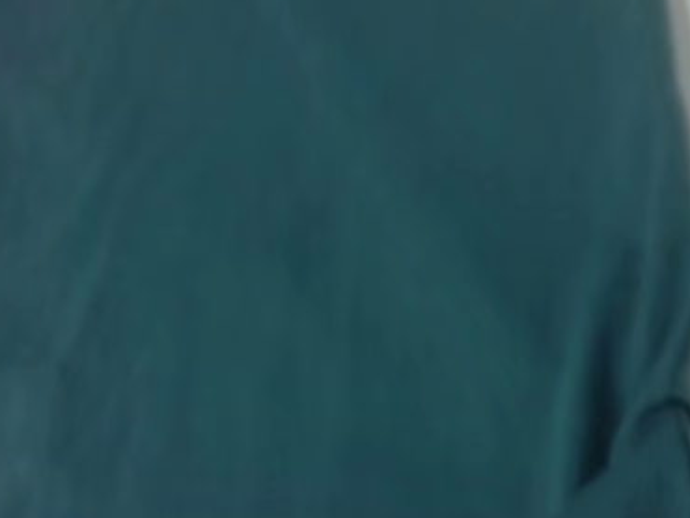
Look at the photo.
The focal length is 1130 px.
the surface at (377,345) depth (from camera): 10.8 in
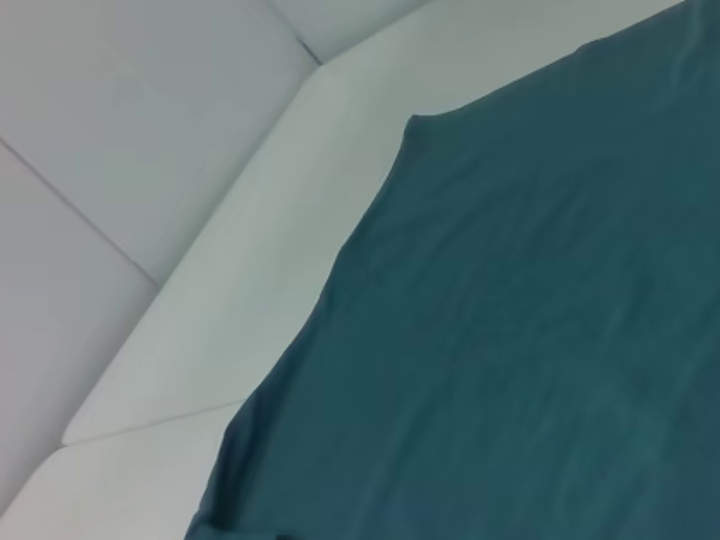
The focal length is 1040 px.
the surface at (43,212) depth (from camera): 40.9 in
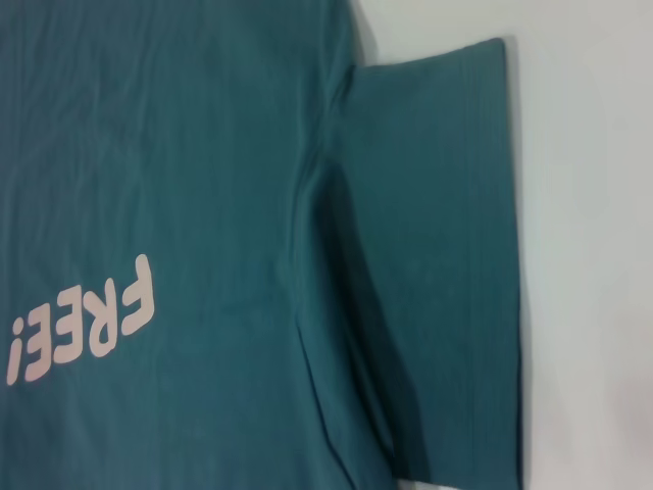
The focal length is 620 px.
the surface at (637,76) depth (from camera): 9.4 in
